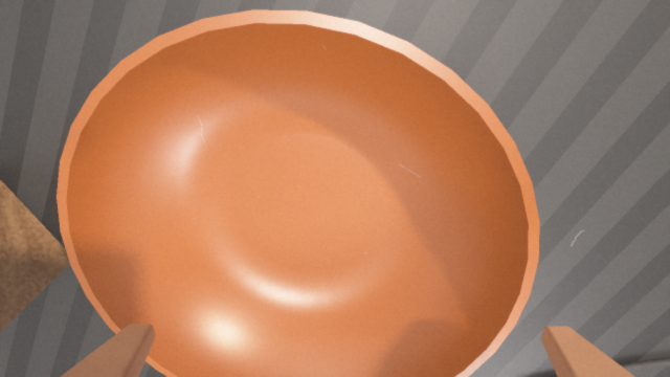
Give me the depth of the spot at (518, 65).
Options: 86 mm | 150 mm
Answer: 150 mm
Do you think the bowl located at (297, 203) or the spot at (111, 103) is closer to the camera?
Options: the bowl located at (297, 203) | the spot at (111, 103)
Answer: the spot at (111, 103)
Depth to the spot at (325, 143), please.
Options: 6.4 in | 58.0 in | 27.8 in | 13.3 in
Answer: 6.4 in
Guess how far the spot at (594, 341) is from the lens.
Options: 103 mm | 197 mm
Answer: 197 mm
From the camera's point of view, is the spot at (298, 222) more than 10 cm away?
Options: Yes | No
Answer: Yes
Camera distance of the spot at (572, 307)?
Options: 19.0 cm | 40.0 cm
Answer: 19.0 cm
